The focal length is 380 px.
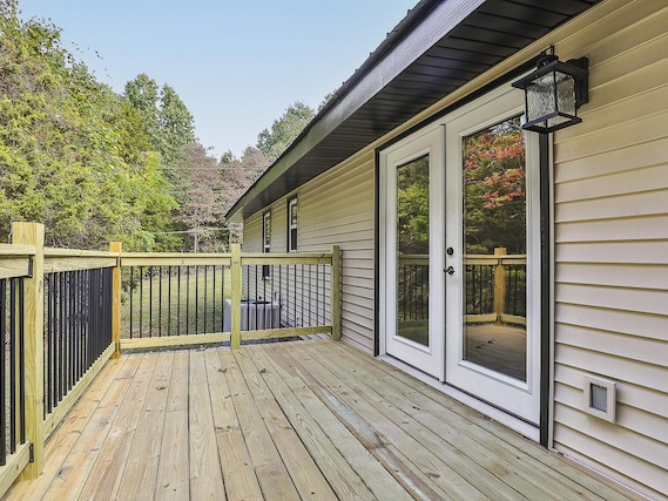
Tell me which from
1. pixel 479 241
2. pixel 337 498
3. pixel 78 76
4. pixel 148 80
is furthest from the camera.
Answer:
pixel 148 80

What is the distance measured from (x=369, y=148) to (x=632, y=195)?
2.66 m

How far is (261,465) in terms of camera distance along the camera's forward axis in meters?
1.79

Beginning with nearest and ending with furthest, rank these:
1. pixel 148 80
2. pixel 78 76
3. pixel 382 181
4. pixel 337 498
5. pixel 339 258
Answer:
pixel 337 498, pixel 382 181, pixel 339 258, pixel 78 76, pixel 148 80

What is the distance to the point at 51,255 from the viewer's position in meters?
1.89

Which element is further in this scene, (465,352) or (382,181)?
(382,181)

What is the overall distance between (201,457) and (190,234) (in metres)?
19.2

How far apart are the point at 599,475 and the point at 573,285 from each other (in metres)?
0.84

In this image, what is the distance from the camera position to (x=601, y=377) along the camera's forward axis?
174 centimetres

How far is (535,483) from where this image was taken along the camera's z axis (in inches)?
65.2

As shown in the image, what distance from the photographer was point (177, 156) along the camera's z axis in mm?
22052

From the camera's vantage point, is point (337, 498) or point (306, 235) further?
point (306, 235)

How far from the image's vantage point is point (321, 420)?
2.30 meters

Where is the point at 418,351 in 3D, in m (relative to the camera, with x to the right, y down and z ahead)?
(0.69, 0.83, 3.16)

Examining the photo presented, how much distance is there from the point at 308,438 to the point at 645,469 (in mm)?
1485

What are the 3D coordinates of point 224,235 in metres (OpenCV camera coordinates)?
(-6.07, -0.85, 21.03)

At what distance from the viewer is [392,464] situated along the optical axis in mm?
1818

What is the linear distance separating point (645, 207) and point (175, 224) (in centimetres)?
2065

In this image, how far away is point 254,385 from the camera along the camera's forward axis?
2.93m

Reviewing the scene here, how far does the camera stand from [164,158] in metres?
21.3

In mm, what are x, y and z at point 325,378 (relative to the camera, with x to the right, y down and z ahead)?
(-70, 1044, 3116)

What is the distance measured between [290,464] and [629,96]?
87.2 inches

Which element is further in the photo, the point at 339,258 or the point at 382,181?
the point at 339,258
